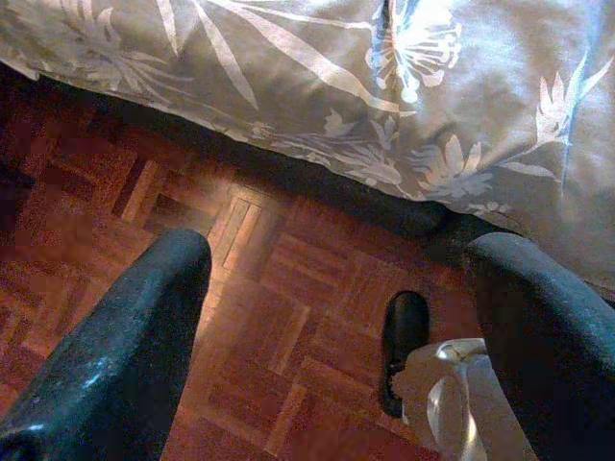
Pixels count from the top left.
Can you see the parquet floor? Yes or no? Yes.
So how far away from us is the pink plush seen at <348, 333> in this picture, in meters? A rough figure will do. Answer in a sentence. I don't see a pink plush.
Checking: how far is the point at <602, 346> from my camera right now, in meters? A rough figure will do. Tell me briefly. Roughly 0.06m.
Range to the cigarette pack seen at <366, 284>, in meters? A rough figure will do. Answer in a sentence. I don't see a cigarette pack.
